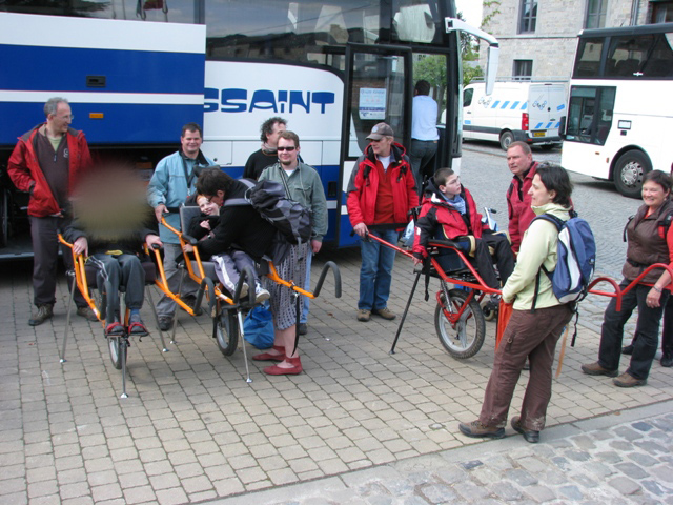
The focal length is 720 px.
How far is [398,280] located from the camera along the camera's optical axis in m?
8.51

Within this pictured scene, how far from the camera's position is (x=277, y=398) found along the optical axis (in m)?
5.12

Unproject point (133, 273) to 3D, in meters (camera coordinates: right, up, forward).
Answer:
(-1.46, -0.15, 5.17)

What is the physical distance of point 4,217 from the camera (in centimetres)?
757

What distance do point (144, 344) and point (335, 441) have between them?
231 cm

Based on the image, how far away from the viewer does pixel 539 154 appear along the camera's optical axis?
79.6 ft

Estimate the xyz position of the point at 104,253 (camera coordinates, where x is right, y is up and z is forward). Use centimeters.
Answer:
(-172, 0, 537)

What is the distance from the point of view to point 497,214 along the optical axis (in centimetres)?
1277

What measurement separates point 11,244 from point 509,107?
19.6 meters

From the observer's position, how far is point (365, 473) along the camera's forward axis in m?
4.12

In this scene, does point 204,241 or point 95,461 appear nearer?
point 95,461

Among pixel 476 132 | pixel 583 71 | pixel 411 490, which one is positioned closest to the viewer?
pixel 411 490

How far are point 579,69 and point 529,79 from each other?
1482 centimetres

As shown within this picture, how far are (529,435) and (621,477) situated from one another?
1.93ft

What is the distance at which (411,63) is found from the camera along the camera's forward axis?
8672 millimetres

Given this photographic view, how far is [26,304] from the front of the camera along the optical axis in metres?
7.02

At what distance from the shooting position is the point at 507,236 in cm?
613

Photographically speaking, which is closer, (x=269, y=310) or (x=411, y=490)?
(x=411, y=490)

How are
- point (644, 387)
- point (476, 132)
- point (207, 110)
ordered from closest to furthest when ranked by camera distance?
point (644, 387)
point (207, 110)
point (476, 132)

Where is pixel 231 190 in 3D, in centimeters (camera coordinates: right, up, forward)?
(-79, 46, 543)

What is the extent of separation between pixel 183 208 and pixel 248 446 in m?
2.09

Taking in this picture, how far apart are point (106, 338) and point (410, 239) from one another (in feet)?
17.2

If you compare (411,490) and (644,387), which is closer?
(411,490)
